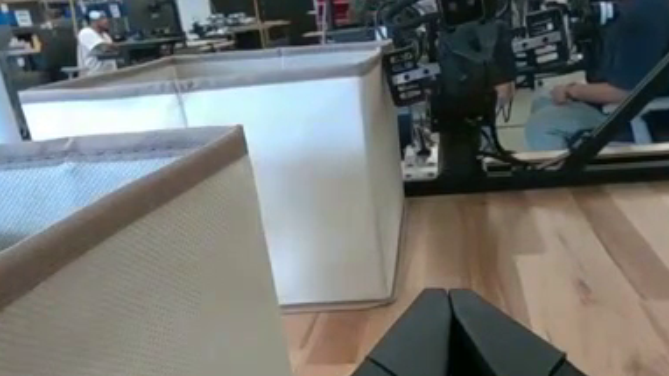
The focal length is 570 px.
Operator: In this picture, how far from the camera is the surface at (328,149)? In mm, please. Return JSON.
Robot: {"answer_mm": 452}
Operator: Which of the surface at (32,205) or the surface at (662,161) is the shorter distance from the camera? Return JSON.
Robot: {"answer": "surface at (32,205)"}
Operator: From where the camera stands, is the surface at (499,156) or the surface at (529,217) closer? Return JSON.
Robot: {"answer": "surface at (529,217)"}
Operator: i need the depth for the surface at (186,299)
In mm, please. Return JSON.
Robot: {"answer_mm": 172}
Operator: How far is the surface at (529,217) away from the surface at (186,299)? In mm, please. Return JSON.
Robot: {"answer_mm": 538}
